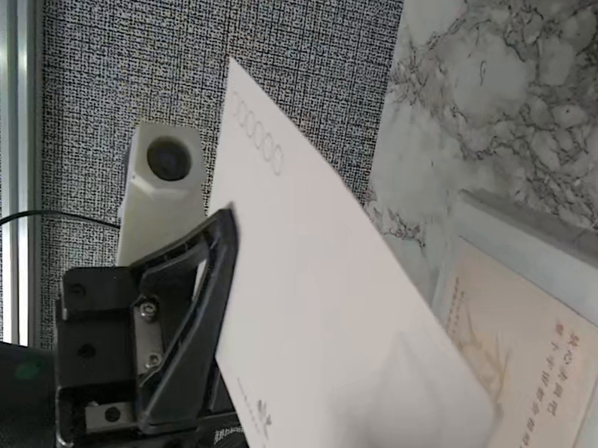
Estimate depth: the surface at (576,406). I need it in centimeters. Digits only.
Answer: 21.2
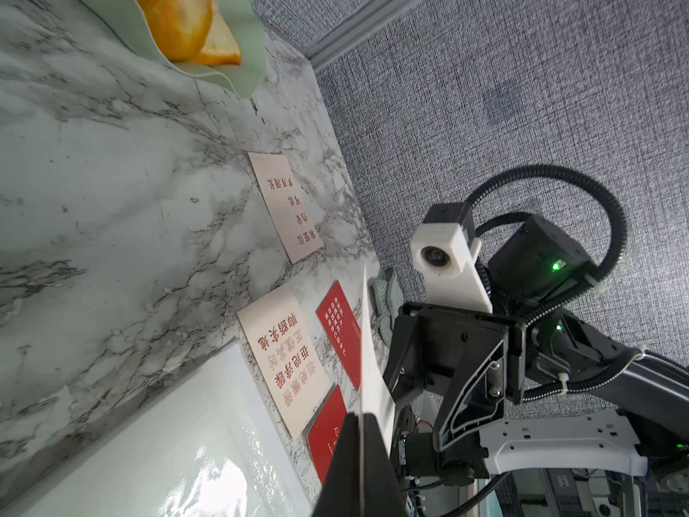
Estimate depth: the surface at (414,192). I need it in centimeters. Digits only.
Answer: 68.1
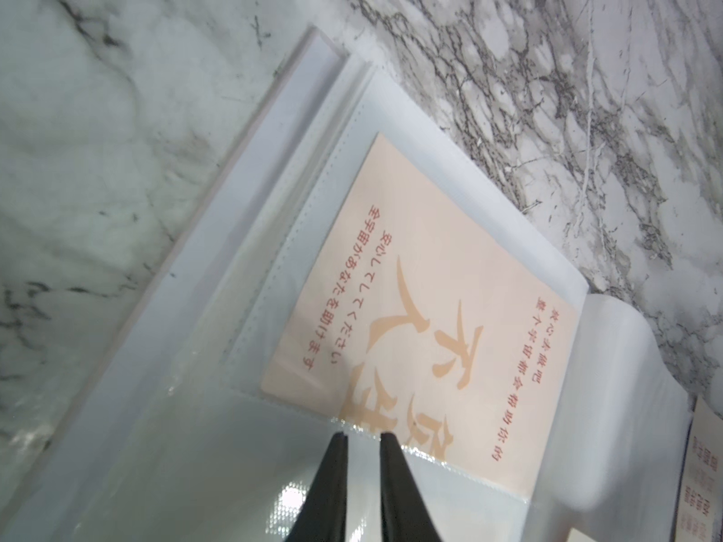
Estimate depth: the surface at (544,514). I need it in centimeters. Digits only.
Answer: 15.0
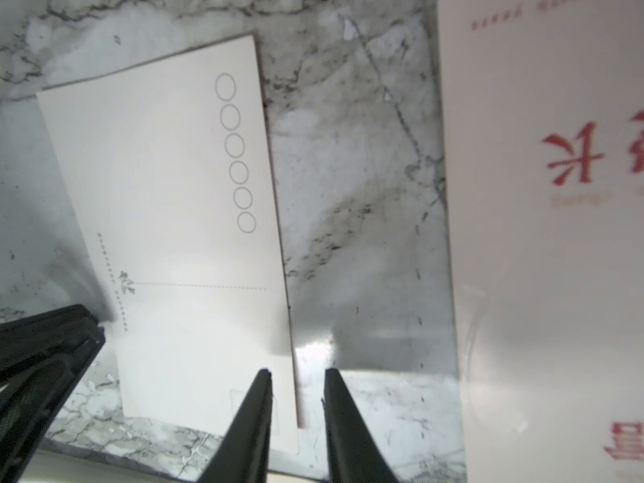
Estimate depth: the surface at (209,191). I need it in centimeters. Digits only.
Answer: 9.8
